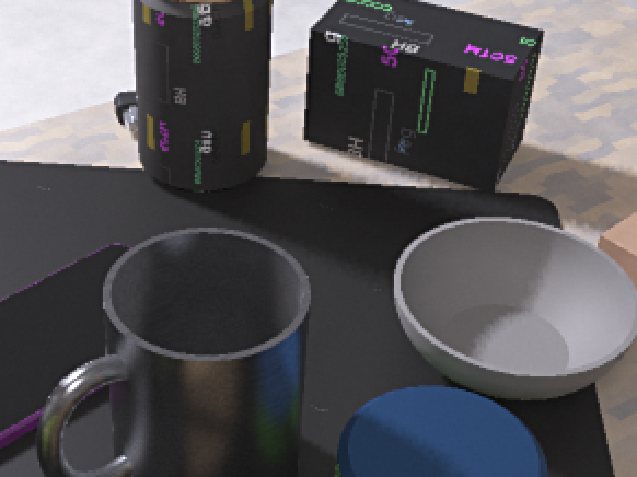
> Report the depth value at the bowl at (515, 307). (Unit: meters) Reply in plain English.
It's 0.604 metres away.
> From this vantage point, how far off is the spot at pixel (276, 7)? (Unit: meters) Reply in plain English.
I'd estimate 2.187 metres.
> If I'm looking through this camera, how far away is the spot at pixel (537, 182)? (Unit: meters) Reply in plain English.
0.705 metres.
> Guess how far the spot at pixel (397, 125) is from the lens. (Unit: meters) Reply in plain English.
Maybe 0.689 metres.
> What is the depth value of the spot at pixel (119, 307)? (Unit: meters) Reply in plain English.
I'd say 0.470 metres.
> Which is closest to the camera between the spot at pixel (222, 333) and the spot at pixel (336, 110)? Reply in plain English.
Going with the spot at pixel (222, 333).
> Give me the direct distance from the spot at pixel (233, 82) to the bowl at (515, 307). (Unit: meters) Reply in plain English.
Around 0.186 metres.
